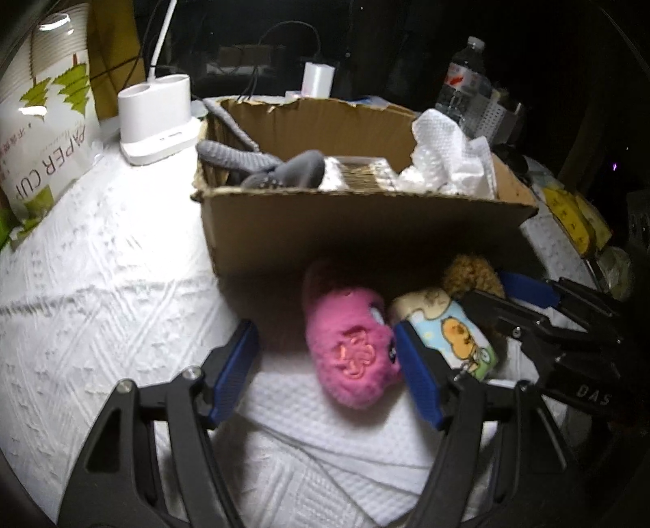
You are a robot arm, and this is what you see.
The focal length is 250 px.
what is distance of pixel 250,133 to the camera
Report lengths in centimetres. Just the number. 17.7
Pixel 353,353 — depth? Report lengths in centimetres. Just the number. 9.3
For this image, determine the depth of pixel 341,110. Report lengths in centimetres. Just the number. 18.5
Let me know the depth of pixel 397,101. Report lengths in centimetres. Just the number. 46.7
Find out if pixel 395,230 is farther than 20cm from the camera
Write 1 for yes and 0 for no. 0
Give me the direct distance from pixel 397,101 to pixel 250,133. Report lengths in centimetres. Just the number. 45.5
